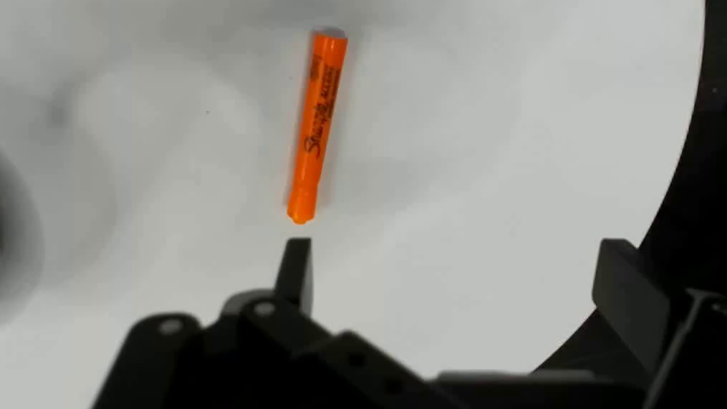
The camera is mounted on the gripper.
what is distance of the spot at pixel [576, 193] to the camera 37.1 cm
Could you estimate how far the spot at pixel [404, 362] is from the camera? 42.6 cm
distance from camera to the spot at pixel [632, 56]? 32.8 cm
